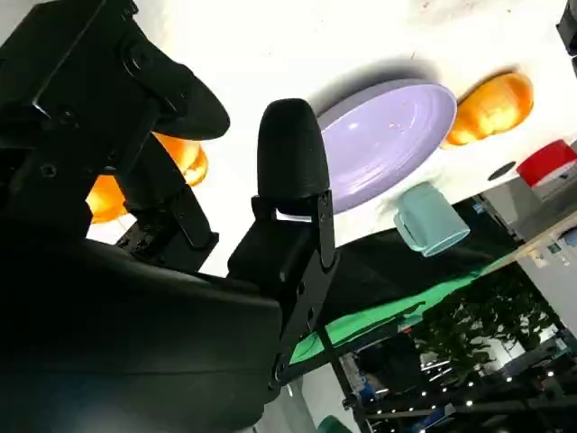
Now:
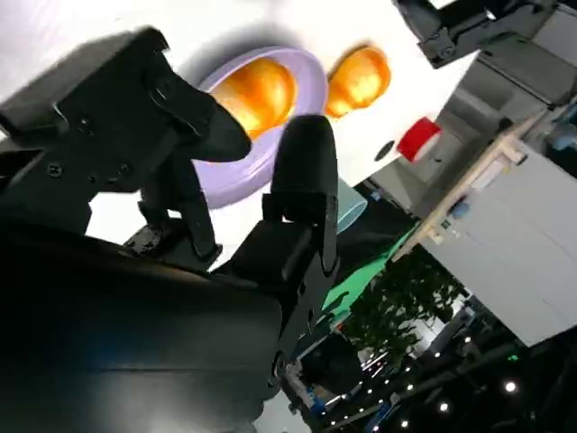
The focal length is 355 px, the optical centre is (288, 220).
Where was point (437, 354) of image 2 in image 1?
[509, 379]
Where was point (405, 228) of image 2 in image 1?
[505, 251]
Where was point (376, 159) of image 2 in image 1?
[489, 178]
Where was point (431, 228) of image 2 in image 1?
[534, 249]
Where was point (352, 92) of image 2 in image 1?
[481, 123]
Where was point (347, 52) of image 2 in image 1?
[484, 79]
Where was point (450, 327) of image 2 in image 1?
[531, 355]
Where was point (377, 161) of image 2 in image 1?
[490, 181]
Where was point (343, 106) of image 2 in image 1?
[468, 136]
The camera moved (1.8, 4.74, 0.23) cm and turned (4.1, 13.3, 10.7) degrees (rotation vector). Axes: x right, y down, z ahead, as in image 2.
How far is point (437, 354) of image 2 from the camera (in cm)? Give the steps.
Same point in image 1: (509, 379)
Lens distortion: small
Corrected for the turn = (509, 379) rotated by (-4.1, -13.3, -10.7) degrees = (437, 357)
Shift in y = 357 - 354 = 3 px, too small to triangulate
Estimated depth ≈ 492.0 cm
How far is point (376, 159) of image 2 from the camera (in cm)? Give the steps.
Same point in image 1: (489, 178)
Lens distortion: small
Corrected for the turn = (489, 178) rotated by (-4.1, -13.3, -10.7) degrees = (383, 181)
Shift in y = 181 - 159 = 22 px
Pixels from centre = 181 - 220 = -39 px
Depth = (focal length · move down - pixels from centre · move ahead) / shift = (355 · 4.74 - (-39) · 0.23) / 22 = (1682.7 - (-8.97)) / 22 = 1691.67 / 22 = 76.9 cm
